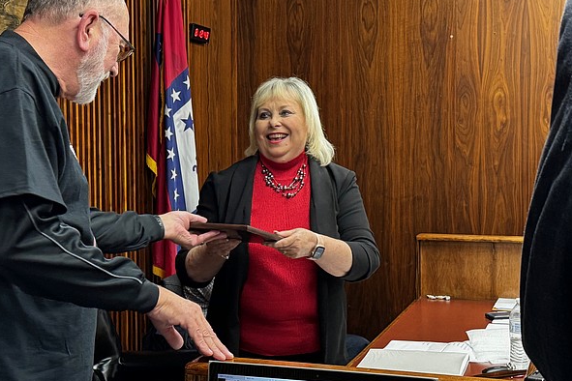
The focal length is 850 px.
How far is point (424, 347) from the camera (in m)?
2.98
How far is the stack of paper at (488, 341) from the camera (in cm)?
306.4
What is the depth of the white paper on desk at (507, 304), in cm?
407.4
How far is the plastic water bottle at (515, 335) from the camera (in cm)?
228.3
